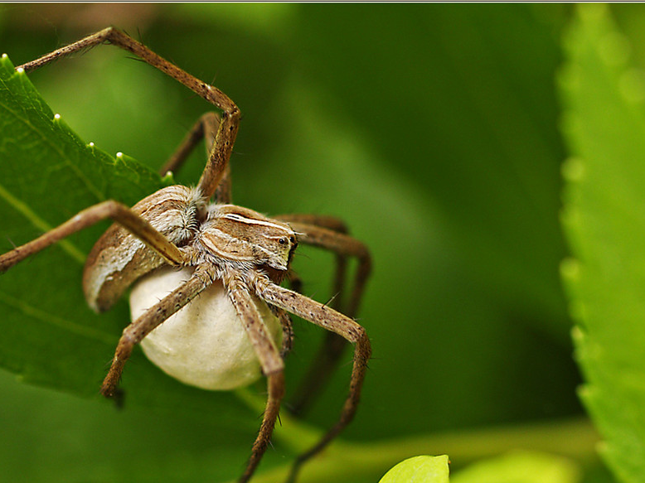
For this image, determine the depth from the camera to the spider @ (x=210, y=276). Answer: 7.6 cm
